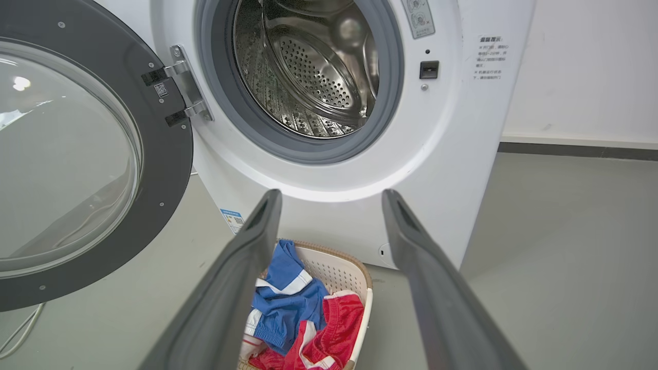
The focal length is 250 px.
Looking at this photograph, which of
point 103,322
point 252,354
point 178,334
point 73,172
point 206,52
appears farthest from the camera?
point 103,322

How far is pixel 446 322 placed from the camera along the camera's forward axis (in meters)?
0.064

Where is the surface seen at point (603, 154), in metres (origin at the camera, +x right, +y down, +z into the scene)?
(0.927, -0.099, 0.804)

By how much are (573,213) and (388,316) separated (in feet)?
1.964

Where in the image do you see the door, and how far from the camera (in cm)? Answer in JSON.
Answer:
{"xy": [164, 154], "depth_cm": 44.7}

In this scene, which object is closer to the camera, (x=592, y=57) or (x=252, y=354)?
(x=252, y=354)

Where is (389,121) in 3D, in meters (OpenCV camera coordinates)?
(0.096, -0.097, 0.389)

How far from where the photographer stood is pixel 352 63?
0.707 meters

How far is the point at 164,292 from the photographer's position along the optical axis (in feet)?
2.267

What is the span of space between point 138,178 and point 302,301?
1.209 feet

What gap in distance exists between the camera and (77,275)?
402 mm

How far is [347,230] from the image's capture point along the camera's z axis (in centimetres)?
56.0

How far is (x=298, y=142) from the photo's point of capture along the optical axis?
1.672ft

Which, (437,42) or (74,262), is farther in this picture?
(74,262)

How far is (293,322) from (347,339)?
0.352ft

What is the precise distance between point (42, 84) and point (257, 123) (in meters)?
0.304

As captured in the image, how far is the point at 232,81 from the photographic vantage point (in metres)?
0.482

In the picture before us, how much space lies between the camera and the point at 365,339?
1.723 ft
